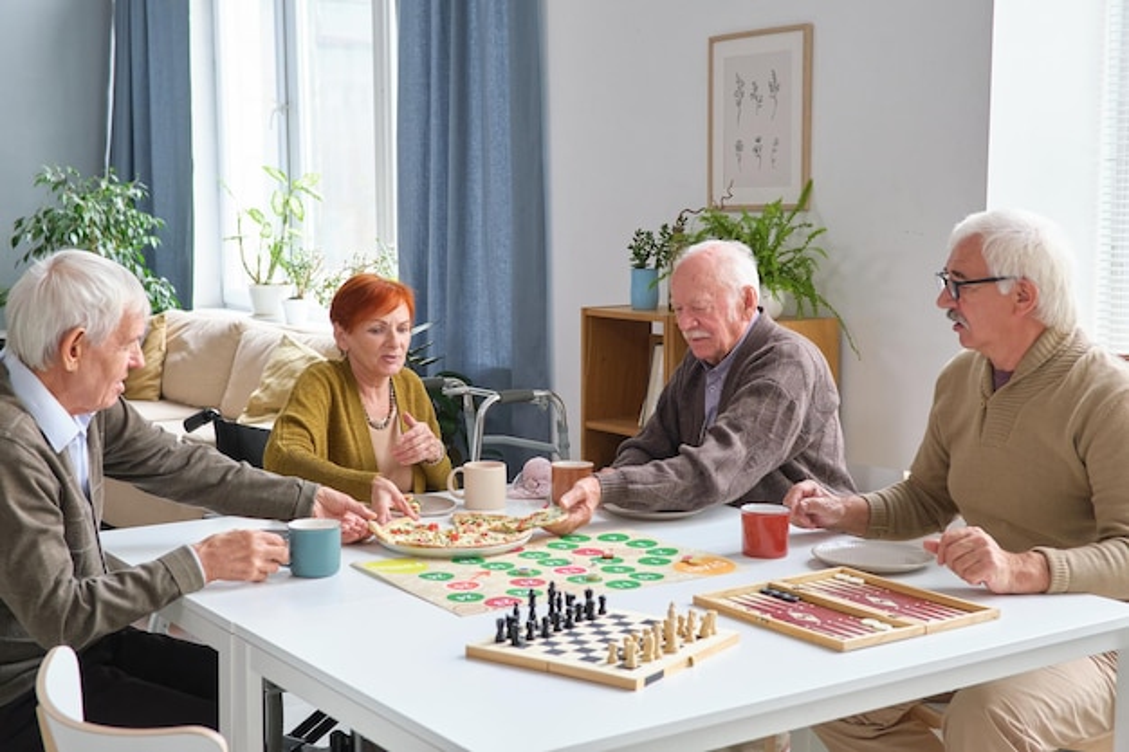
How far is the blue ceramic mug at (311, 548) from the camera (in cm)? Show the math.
Edges: (314, 518), (314, 578)
True size ≈ 9.7 cm
Size in the image = 578 - 518 = 60 px
Focal length ≈ 1420 px
Depth = focal length * true size / size in the image = 1420 * 9.7 / 60 = 229.6 cm
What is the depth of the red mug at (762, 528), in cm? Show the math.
Edges: (765, 503), (765, 559)
True size ≈ 9.5 cm
Size in the image = 559 - 503 = 56 px
Depth = focal length * true size / size in the image = 1420 * 9.5 / 56 = 240.9 cm
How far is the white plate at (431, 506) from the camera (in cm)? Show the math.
Edges: (414, 506), (457, 503)
True size ≈ 8.6 cm
Size in the image = sqrt((457 - 414)^2 + (506 - 503)^2) = 43 px
Depth = focal length * true size / size in the image = 1420 * 8.6 / 43 = 284.0 cm
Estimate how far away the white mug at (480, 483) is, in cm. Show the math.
Edges: (447, 486), (507, 486)
True size ≈ 11.8 cm
Size in the image = 507 - 447 = 60 px
Depth = focal length * true size / size in the image = 1420 * 11.8 / 60 = 279.3 cm
